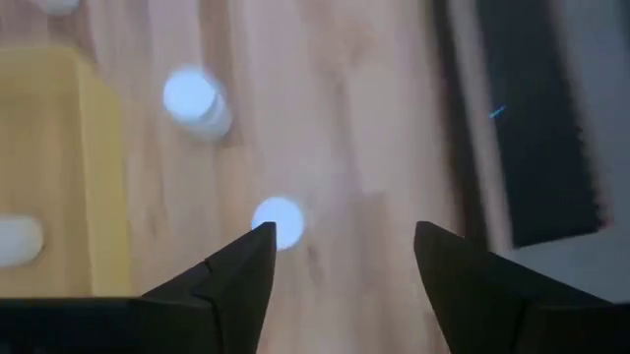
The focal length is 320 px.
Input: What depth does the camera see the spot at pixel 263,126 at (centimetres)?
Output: 29.9
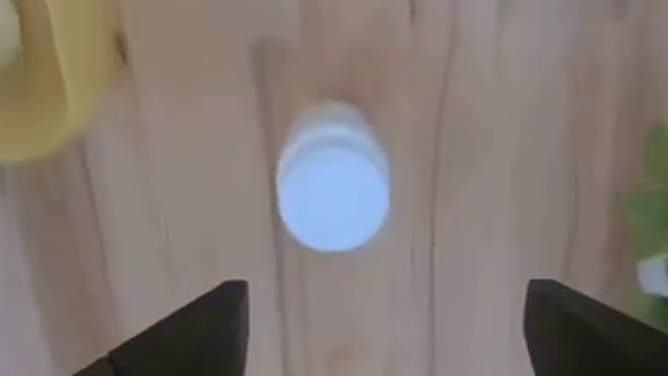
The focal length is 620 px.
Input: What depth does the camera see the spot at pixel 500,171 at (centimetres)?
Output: 26.7
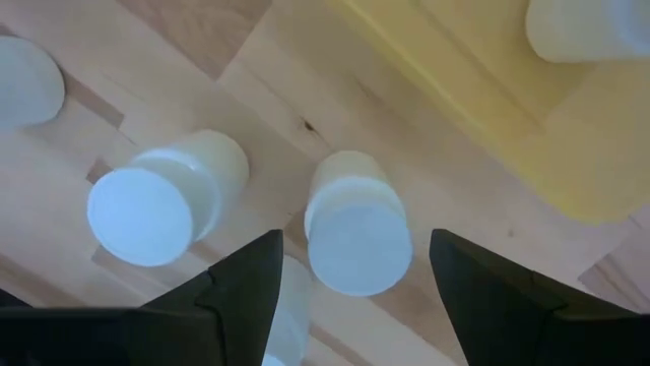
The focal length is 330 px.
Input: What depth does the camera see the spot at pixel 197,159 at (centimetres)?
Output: 12.6
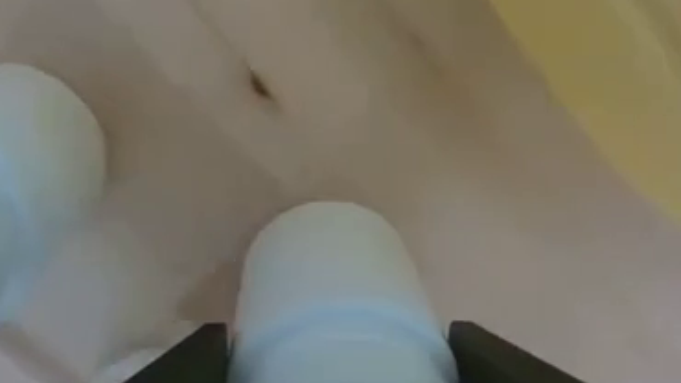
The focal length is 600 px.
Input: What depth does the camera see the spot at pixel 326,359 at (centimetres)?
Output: 8.2
